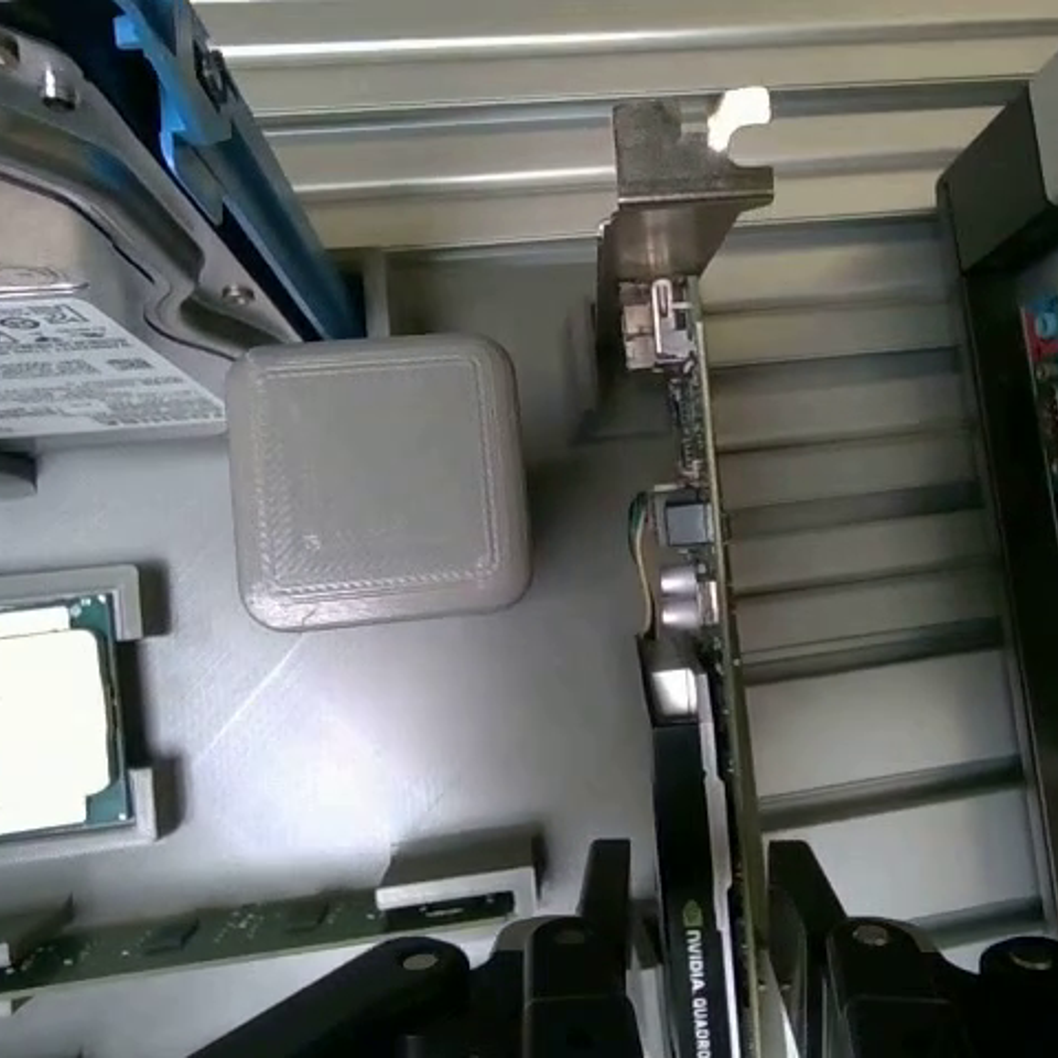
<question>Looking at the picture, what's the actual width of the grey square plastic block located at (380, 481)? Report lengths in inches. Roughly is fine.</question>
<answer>I'd put it at 1 in.</answer>
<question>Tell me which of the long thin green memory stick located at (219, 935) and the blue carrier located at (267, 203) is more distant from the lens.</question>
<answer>The long thin green memory stick is farther.</answer>
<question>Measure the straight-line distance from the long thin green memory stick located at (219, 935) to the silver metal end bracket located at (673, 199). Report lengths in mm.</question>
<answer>Around 187 mm, point to point.</answer>
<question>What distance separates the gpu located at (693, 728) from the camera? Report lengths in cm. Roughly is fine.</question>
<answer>That's 15 cm.</answer>
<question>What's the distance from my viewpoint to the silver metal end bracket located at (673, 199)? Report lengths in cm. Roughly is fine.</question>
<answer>Roughly 10 cm from the viewpoint.</answer>
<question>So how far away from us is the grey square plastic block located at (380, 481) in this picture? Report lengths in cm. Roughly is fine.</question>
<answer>Its depth is about 8 cm.</answer>
